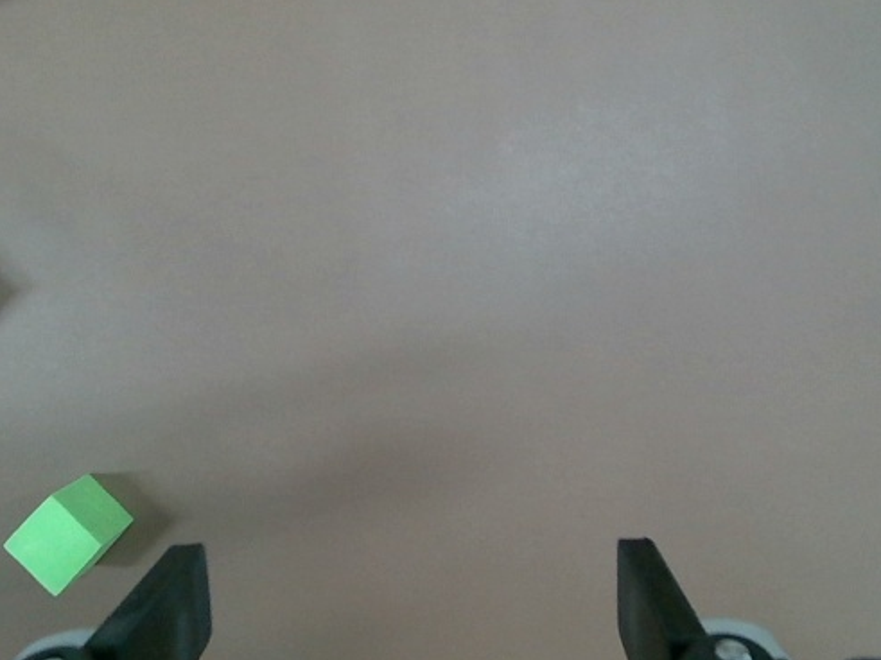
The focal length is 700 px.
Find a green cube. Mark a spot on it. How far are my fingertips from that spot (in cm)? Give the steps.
Where the fingertips would meet: pixel (416, 549), depth ≈ 16.4 cm
Green cube: pixel (72, 528), depth ≈ 56.4 cm
Ahead = object depth − fingertip depth = 56.4 − 16.4 = 40.0 cm
Right of the fingertips ≈ -30.8 cm
Down from the fingertips ≈ 13.0 cm
Distance = √(ahead² + right² + down²) = √(40.0² + (-30.8)² + 13.0²) = 52.1 cm
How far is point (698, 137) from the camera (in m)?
0.601
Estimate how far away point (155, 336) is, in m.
0.615
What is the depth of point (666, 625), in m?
0.115
